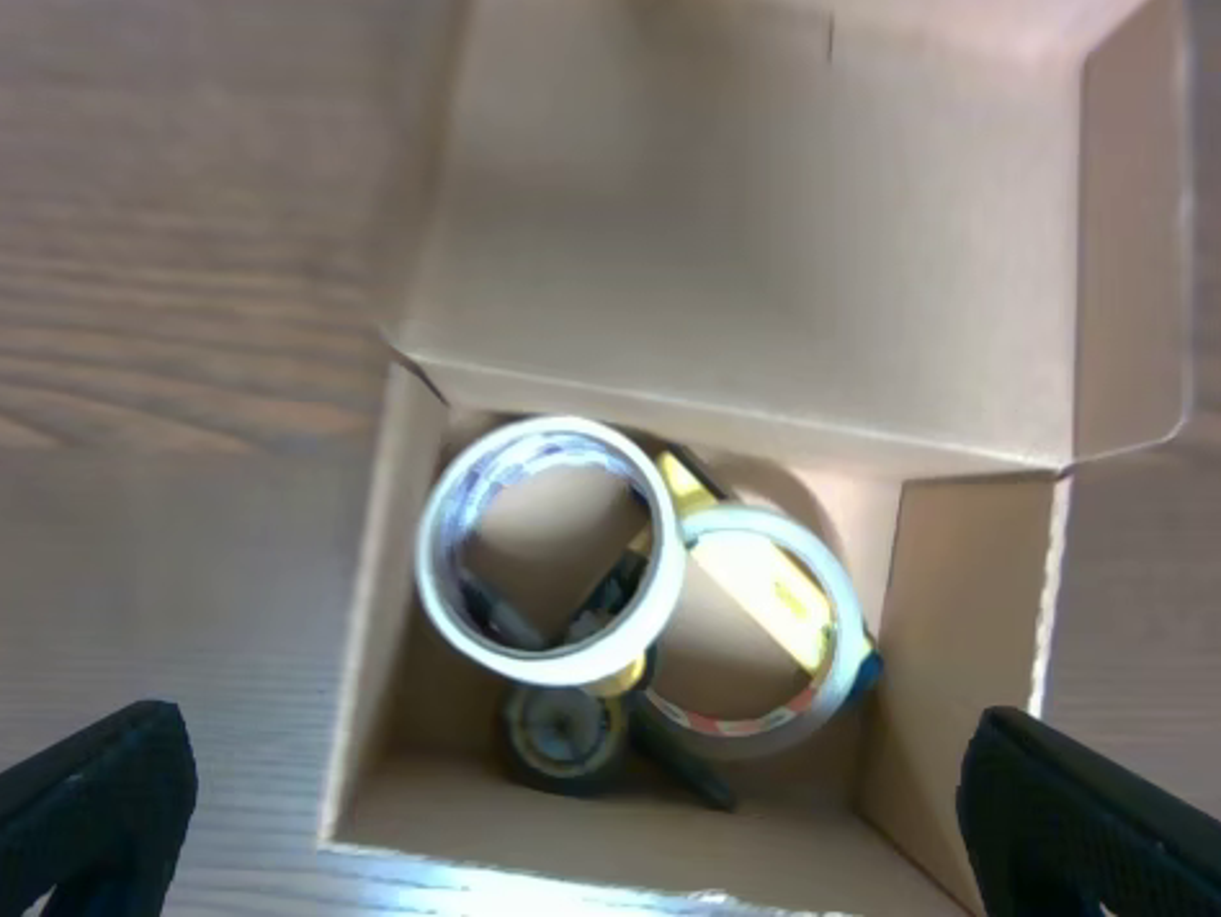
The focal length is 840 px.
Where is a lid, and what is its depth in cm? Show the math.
Position in the image: (802, 220)
Endpoints: (416, 233), (1188, 233)
Span in the image = 1188 - 416 = 772 px
True span ≈ 20.3 cm
Distance = focal length * true span / span in the image = 840 * 20.3 / 772 = 22.1 cm
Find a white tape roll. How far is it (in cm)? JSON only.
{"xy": [539, 444], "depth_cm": 30.6}
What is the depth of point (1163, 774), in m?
0.333
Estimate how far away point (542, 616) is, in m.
0.322
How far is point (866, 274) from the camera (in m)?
0.239
